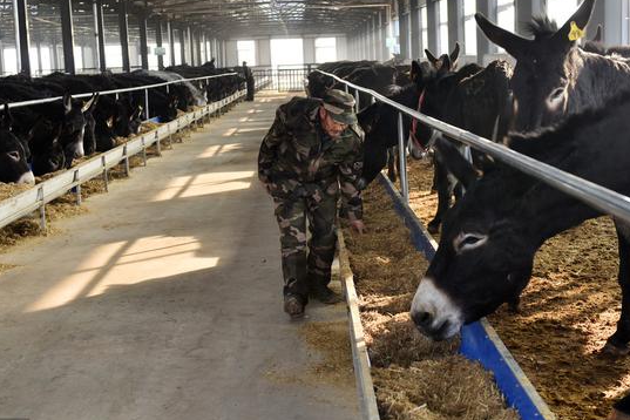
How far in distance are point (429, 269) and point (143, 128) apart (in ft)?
47.7

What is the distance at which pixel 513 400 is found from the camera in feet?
10.6

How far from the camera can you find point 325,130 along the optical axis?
18.3 feet

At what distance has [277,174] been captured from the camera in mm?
5661

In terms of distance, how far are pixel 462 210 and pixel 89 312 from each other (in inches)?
140

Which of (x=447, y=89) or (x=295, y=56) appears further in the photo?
(x=295, y=56)

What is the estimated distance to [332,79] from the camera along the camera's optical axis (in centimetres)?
1562

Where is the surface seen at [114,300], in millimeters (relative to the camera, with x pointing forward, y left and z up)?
(6104, 1599, -724)

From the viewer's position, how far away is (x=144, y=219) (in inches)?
364

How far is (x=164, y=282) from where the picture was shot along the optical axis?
6.59m

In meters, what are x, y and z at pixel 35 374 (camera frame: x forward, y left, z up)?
(4.66, 1.69, -1.00)

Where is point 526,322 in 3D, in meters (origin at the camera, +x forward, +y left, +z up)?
(4.98, -1.39, -0.74)

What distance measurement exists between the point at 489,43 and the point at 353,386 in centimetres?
1786

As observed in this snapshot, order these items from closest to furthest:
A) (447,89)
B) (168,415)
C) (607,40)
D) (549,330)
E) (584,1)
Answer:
(168,415), (549,330), (584,1), (447,89), (607,40)

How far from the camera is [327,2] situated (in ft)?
139

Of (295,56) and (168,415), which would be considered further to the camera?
(295,56)

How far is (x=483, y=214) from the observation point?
10.6 ft

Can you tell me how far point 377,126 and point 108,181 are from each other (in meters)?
5.08

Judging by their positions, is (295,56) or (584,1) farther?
(295,56)

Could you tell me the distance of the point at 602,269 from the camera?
6.13 m

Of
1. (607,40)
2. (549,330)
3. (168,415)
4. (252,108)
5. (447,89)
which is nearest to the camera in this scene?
(168,415)

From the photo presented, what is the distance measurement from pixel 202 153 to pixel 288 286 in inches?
426

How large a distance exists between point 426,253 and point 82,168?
6183 millimetres
